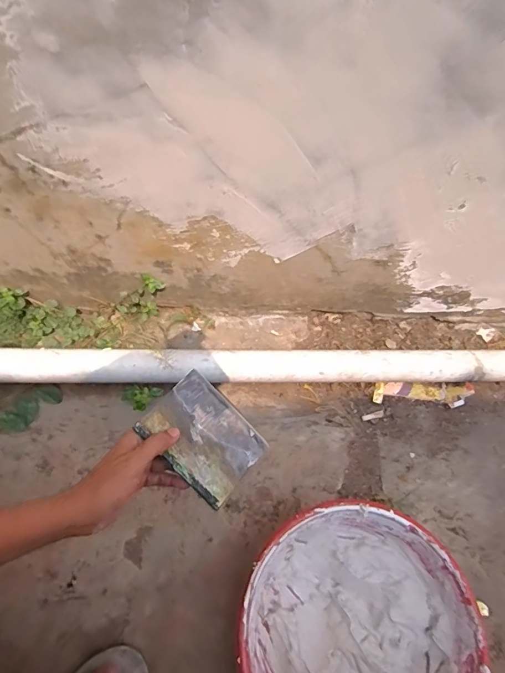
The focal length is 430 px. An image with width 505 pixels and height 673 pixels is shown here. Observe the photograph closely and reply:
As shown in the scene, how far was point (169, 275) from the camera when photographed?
0.624 meters

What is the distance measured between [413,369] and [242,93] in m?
0.426

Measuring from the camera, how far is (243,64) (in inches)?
14.34

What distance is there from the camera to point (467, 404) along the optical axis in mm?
677

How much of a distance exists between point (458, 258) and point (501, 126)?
204 millimetres

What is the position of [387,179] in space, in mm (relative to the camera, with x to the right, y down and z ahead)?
(146, -170, 469)

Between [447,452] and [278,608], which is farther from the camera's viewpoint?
[447,452]

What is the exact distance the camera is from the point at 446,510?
1.985ft

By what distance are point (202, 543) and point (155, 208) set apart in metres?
0.434

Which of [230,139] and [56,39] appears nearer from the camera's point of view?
[56,39]

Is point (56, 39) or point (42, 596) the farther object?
point (42, 596)

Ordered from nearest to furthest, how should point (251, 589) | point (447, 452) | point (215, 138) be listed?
point (215, 138), point (251, 589), point (447, 452)

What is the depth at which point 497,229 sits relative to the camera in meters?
0.535

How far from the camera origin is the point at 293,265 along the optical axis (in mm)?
604

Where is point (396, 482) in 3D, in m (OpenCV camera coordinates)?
(0.205, 0.208, 0.620)

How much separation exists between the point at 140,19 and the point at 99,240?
0.282 m

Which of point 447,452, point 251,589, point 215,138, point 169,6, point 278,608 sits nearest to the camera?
point 169,6

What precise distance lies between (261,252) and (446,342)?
361 millimetres

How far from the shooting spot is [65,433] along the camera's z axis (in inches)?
25.15

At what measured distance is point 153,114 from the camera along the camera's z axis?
15.90 inches

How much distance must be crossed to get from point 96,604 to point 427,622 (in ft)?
1.327

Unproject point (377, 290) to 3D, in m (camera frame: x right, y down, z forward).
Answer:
(0.189, -0.069, 0.659)

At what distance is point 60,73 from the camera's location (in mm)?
373
